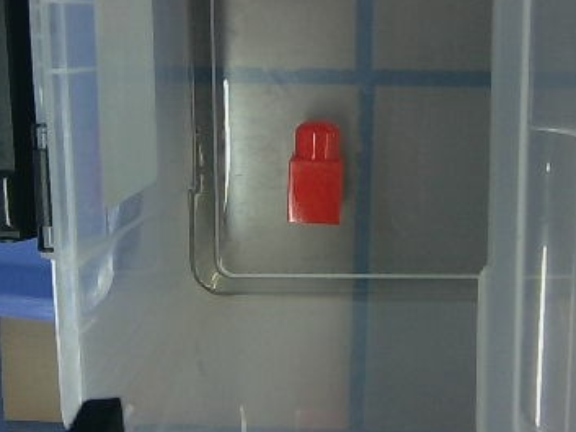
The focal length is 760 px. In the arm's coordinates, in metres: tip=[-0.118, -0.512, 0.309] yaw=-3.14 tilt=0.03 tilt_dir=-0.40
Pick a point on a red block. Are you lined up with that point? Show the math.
Red block: pixel (317, 173)
Where the gripper would land: (331, 192)
Offset right in the image: about -0.008 m
Offset up in the image: about 0.011 m
Image right, in the arm's axes = (cos(yaw), sin(yaw)) = (cos(-3.14), sin(-3.14)) = (-1.000, -0.002)
Image up, in the arm's axes = (-sin(yaw), cos(yaw)) = (0.002, -1.000)
Move = offset right * image right + offset up * image up = -0.008 * (-1.000, -0.002) + 0.011 * (0.002, -1.000) = (0.008, -0.011) m
New position = tip + move = (-0.118, -0.512) + (0.008, -0.011) = (-0.110, -0.523) m
Distance to move = sqrt(0.008^2 + (-0.011)^2) = 0.014 m
Lined up (within 0.02 m)? 0.014 < 0.02, so yes
